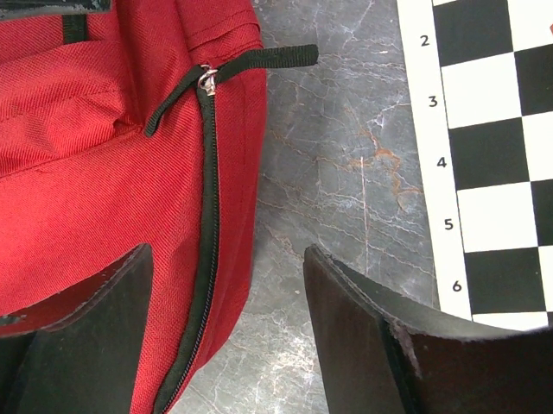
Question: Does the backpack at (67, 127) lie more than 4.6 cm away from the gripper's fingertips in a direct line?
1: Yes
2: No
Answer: 1

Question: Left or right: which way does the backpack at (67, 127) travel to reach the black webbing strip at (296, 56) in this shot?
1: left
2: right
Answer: 2

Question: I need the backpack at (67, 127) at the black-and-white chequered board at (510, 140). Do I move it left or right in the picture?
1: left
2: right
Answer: 2

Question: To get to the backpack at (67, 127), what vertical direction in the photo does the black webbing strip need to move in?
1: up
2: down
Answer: 2

